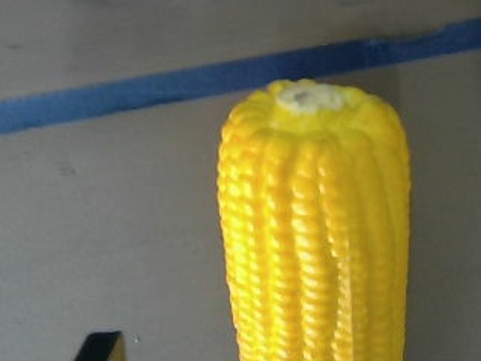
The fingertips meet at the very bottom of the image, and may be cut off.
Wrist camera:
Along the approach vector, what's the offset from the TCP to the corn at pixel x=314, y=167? ~1.3 cm.
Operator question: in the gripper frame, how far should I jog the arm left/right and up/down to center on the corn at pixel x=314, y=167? 0.3 cm left, 3.9 cm up.
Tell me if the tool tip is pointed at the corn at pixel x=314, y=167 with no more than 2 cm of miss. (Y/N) N.
